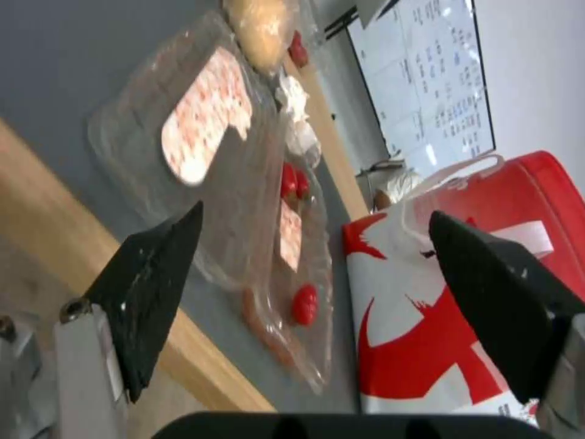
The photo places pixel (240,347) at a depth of 8.0 inches.
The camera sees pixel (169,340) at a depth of 6.2 inches.
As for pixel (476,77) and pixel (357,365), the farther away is pixel (476,77).
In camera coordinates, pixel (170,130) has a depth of 7.5 inches.
